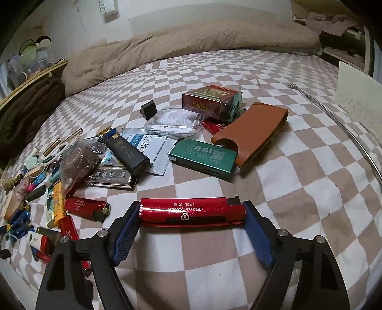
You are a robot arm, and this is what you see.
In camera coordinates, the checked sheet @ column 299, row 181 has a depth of 10.9 centimeters.
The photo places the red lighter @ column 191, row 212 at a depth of 10.0 centimeters.
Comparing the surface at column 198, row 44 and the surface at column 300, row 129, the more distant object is the surface at column 198, row 44.
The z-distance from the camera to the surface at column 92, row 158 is 15.5 centimeters.
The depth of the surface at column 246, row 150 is 12.5 centimeters.
